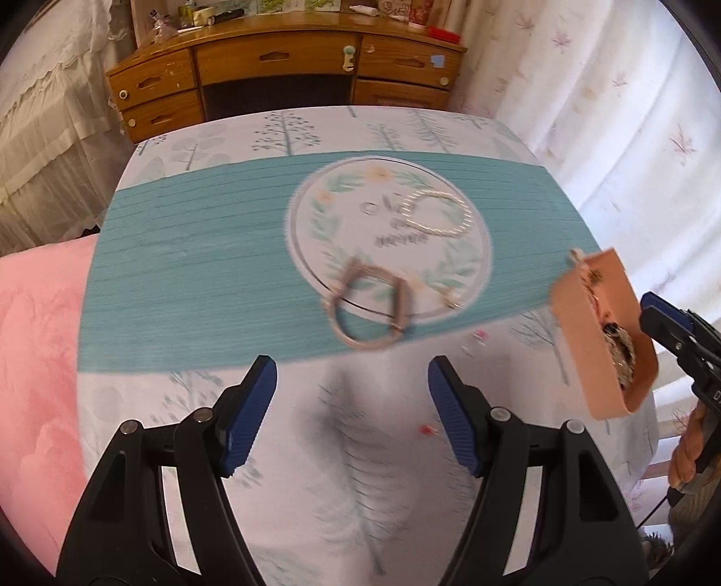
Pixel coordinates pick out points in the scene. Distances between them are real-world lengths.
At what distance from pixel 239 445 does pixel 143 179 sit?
354 millimetres

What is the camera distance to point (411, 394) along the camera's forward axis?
18.7cm

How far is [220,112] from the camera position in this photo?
72.8 centimetres

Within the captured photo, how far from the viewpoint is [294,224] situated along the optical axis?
247 millimetres

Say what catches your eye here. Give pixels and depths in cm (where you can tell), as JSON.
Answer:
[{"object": "pink blanket", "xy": [35, 360]}, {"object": "pale-strapped watch", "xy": [367, 310], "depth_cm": 21.5}, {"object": "curtain", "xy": [608, 112]}, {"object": "pink box", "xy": [581, 325], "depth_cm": 19.8}, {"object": "wooden desk", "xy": [280, 59], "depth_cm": 60.7}, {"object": "pearl bracelet", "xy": [435, 211]}]

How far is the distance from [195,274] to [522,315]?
0.302 meters

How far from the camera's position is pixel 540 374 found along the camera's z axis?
0.201m

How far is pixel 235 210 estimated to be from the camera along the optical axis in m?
0.249

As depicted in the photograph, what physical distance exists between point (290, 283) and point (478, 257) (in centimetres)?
18.0

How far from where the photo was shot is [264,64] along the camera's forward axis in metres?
0.610

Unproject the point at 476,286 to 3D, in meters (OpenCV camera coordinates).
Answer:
(0.113, 0.003, 0.237)

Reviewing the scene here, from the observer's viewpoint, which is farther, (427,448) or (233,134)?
(233,134)

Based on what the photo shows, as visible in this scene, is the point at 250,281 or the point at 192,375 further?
the point at 250,281

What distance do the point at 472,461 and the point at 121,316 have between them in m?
0.273

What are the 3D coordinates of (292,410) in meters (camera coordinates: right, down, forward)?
(-0.042, 0.087, 0.173)

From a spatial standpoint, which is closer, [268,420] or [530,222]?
[268,420]

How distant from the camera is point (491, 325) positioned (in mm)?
220

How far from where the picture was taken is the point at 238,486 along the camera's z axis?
0.141m
